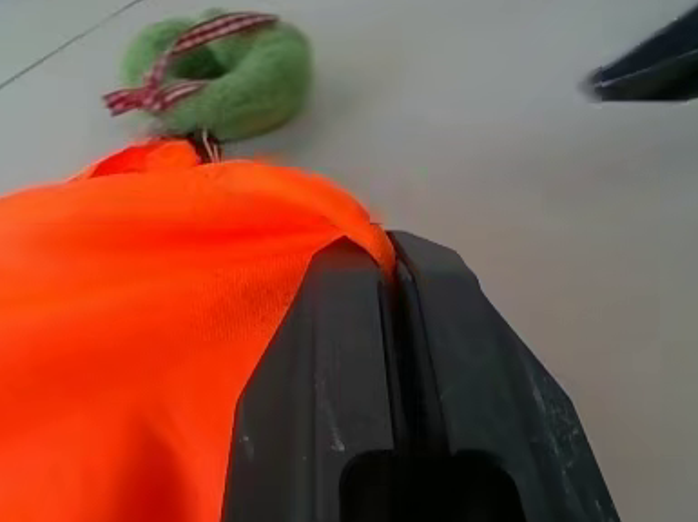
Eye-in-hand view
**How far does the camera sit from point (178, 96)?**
22.0 cm

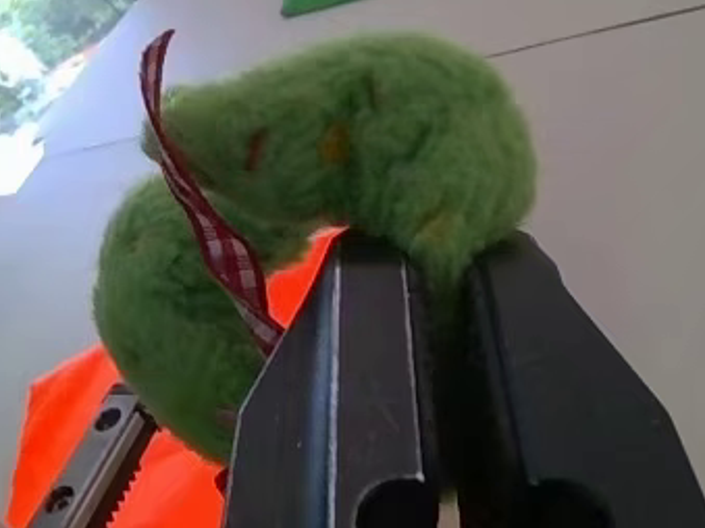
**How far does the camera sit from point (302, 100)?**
8.7 cm

